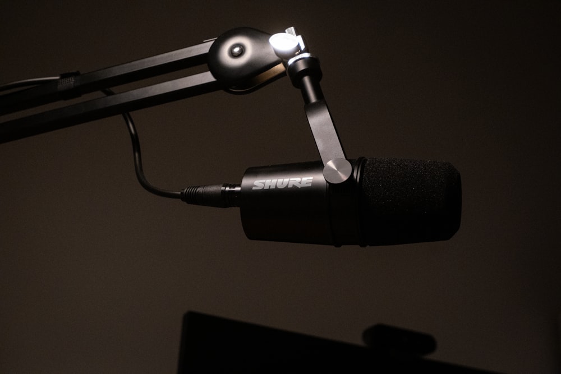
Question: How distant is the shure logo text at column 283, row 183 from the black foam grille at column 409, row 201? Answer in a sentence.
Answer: It's about 0.085 m.

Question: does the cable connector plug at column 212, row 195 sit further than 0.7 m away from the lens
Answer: No

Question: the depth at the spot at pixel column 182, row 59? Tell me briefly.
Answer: Looks like 0.477 m.

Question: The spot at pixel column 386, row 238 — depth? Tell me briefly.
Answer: About 0.414 m.

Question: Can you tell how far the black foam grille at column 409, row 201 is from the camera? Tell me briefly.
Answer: Roughly 0.413 m from the viewpoint.

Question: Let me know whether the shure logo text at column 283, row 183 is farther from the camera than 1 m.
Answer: No

